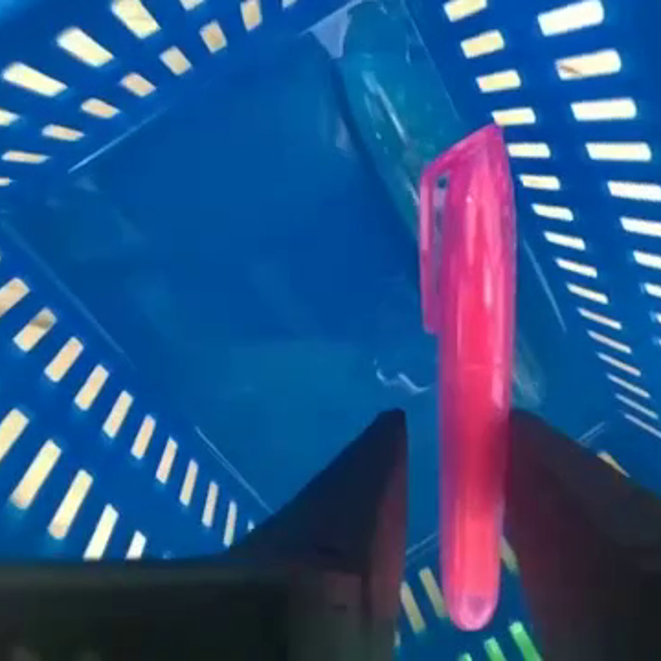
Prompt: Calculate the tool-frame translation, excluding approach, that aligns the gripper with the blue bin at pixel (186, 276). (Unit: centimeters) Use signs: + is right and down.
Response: [-5.5, -2.4]

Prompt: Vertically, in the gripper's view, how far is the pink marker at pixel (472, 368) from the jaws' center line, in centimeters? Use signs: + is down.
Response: -1.7

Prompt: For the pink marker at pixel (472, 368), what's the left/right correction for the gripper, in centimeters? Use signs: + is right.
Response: 0.1

